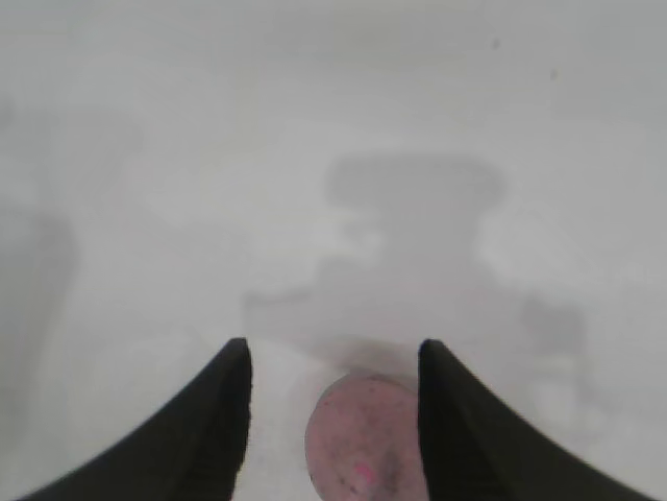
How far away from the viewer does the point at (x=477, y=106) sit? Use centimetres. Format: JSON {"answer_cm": 24.6}
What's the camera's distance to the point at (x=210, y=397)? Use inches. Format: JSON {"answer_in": 3.6}
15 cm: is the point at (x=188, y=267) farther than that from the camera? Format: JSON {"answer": true}
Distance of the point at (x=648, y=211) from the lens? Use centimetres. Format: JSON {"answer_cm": 23.9}
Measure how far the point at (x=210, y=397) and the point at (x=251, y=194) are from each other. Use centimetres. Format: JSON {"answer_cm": 18.0}
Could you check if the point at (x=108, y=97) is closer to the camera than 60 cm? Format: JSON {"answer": true}
